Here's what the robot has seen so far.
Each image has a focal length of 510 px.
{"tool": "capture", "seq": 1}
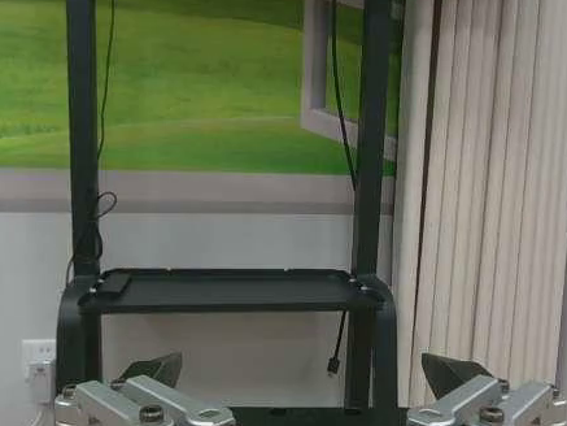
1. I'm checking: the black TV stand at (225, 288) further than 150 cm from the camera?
No.
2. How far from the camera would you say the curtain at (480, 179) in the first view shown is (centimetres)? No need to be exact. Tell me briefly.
Approximately 100 cm.
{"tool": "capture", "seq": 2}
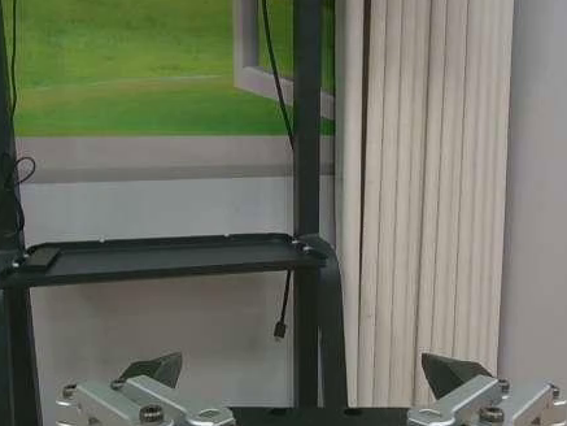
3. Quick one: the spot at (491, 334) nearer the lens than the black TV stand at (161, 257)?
No.
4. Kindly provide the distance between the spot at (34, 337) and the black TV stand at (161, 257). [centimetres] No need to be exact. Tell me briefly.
approx 29 cm
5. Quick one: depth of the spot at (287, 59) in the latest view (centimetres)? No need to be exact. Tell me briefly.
Close to 104 cm.
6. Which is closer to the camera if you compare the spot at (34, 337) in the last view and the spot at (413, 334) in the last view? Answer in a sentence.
The nearer one is the spot at (34, 337) in the last view.
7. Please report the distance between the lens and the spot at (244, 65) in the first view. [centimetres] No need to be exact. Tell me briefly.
Somewhere near 103 cm.
